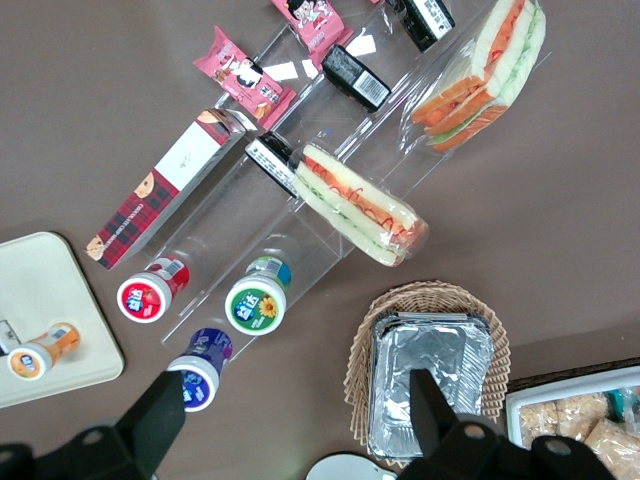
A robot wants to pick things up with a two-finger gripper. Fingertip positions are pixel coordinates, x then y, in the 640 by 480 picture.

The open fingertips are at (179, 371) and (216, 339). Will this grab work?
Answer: Yes

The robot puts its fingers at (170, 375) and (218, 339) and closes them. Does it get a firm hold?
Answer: Yes

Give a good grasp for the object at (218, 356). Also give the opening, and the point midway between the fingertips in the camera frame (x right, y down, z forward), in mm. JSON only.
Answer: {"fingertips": [[187, 341], [230, 386]], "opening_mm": 71, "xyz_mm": [-126, 136, 421]}

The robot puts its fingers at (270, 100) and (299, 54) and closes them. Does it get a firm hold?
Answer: No

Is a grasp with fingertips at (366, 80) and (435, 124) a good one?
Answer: No

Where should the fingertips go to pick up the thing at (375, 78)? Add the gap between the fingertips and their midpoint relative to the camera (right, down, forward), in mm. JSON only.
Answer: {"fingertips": [[339, 103], [370, 61]], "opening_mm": 53, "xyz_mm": [33, -168, 410]}

